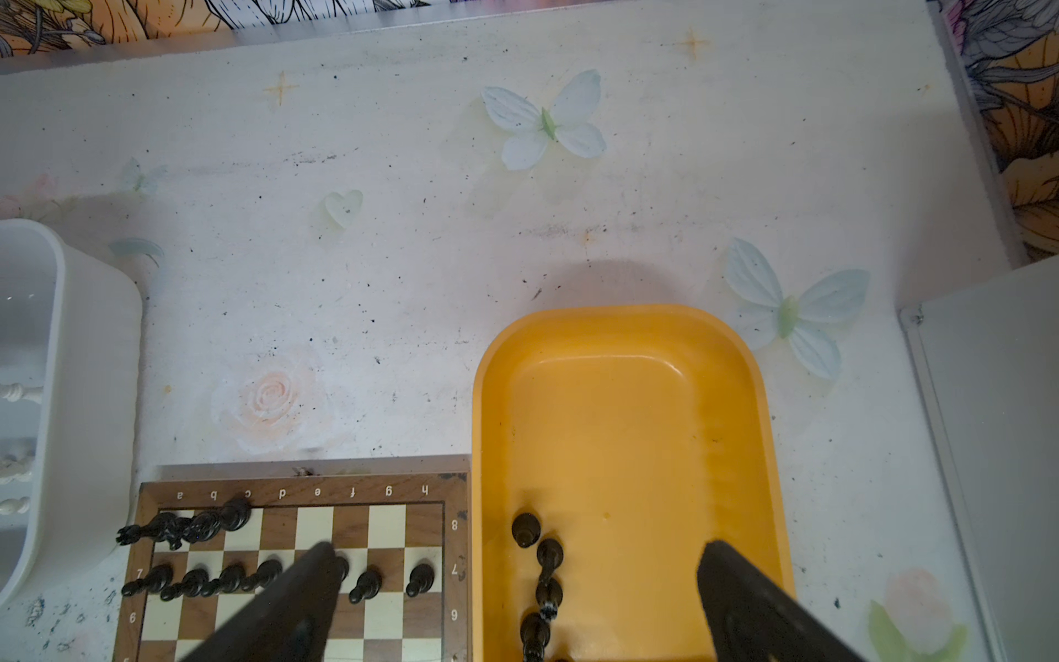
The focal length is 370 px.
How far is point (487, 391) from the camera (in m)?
0.224
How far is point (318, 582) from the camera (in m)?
0.083
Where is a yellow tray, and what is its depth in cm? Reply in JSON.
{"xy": [623, 433], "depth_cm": 26.4}
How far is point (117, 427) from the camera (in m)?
0.271
